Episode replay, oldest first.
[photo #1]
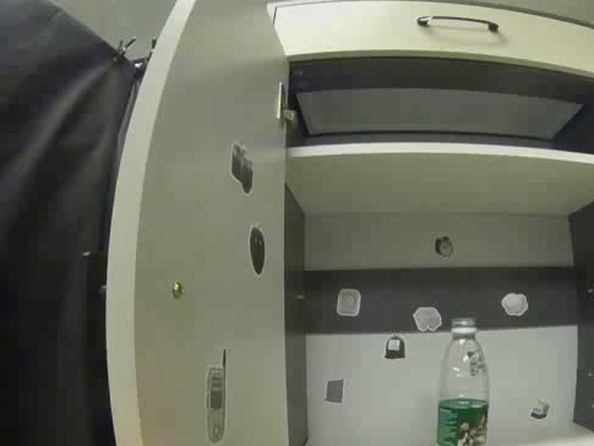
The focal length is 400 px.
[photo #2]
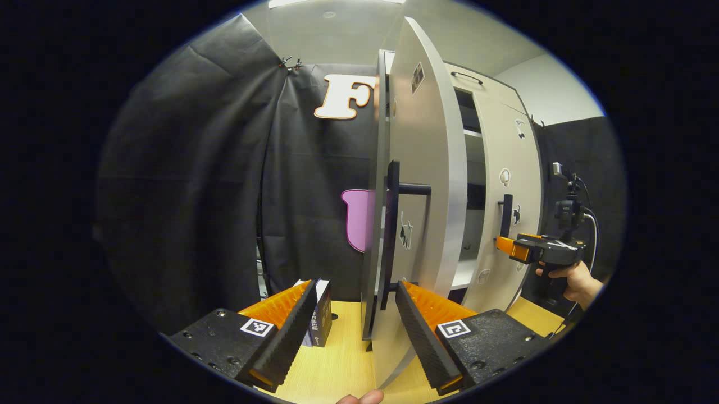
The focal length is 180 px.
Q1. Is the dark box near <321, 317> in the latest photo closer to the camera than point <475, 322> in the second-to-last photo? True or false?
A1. true

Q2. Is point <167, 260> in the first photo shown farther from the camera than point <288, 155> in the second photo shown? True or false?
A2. false

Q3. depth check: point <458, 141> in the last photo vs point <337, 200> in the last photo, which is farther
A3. point <337, 200> in the last photo

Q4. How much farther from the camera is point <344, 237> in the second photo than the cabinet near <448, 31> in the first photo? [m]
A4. 0.264 metres

